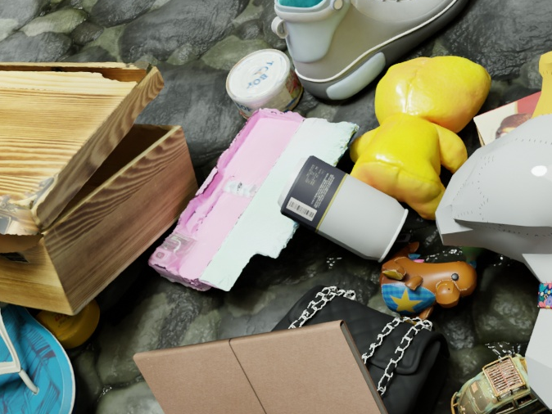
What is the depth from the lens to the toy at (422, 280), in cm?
69.8
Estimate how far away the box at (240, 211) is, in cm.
80.5
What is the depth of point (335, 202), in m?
0.687
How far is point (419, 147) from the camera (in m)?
0.741
